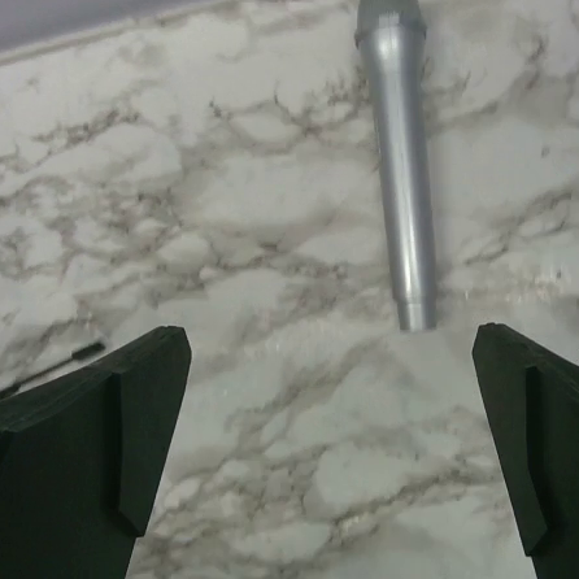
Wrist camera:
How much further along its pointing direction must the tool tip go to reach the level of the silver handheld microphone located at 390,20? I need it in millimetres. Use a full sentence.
Along the tool axis, the silver handheld microphone located at 390,20 sits beyond the tool tip by 257 millimetres.
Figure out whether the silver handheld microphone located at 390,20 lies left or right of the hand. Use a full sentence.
For alignment with the silver handheld microphone located at 390,20, the direction of travel is right.
